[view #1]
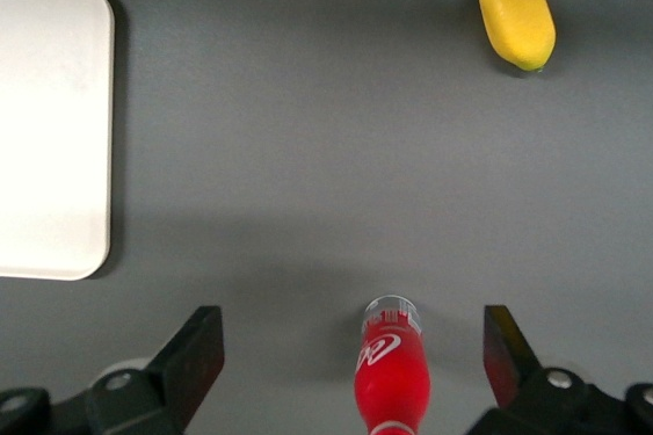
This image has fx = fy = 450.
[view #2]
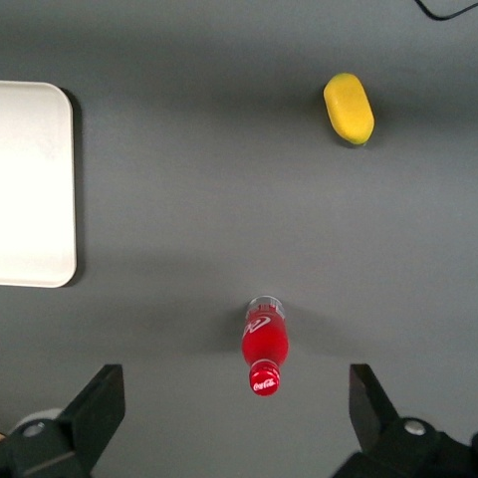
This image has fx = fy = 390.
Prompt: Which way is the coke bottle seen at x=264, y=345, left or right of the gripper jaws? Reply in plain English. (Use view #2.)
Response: To reach the coke bottle seen at x=264, y=345, the hand has to go right.

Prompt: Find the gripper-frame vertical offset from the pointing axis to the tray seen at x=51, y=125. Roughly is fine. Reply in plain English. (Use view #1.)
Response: The up/down offset of the tray seen at x=51, y=125 from the tool axis, in the gripper frame, is 5 centimeters up.

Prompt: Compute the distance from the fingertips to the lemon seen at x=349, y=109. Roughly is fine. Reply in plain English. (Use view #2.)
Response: Distance from the fingertips to the lemon seen at x=349, y=109: 37 centimeters.

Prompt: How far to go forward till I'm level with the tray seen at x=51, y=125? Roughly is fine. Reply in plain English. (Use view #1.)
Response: Measured along the approach axis, the fingertips are short of the tray seen at x=51, y=125 by 25 centimeters.

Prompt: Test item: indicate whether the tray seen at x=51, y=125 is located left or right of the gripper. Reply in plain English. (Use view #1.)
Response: The tray seen at x=51, y=125 is positioned to the gripper's left.

